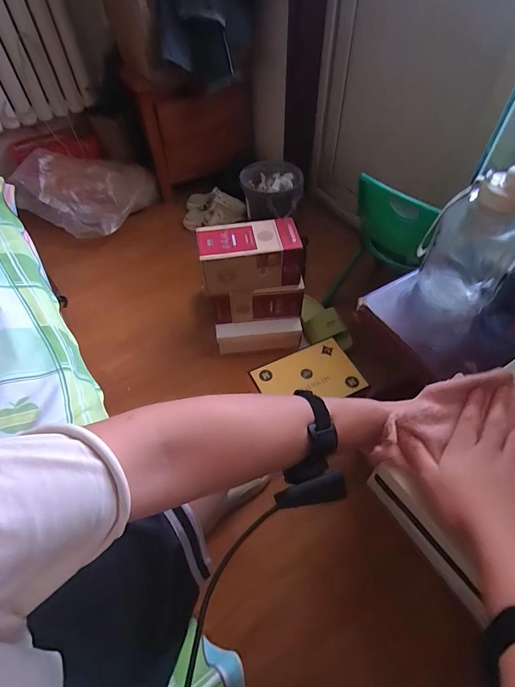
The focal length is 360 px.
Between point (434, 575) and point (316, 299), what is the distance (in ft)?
2.805

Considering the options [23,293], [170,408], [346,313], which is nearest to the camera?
[170,408]

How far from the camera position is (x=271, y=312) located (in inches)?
44.09

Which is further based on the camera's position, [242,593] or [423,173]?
[423,173]

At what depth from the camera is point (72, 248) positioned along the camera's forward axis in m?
1.448

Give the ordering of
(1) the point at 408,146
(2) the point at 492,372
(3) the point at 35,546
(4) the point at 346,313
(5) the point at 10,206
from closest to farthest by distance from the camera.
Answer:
(3) the point at 35,546
(2) the point at 492,372
(5) the point at 10,206
(4) the point at 346,313
(1) the point at 408,146

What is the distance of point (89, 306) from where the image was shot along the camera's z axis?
1.260 meters

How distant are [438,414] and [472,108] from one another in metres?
1.543

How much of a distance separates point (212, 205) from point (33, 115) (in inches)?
28.58

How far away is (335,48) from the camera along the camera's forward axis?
1.273 meters

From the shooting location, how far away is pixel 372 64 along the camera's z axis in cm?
133.8

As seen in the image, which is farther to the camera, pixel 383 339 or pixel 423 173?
pixel 423 173

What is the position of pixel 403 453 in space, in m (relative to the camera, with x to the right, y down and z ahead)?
(0.156, 0.117, 0.389)

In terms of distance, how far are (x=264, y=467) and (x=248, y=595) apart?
655 millimetres

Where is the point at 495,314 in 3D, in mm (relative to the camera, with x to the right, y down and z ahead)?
(398, -48, 607)

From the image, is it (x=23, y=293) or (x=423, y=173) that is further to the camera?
(x=423, y=173)

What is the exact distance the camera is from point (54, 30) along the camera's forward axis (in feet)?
3.377

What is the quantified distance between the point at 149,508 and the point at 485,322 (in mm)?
609

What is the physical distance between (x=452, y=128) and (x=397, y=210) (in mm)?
811

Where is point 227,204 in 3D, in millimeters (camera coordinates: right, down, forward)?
(-124, -577, 1504)

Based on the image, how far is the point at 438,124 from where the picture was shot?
1.481m

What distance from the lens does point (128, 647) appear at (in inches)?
15.12

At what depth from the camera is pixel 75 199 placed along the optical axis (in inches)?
56.90
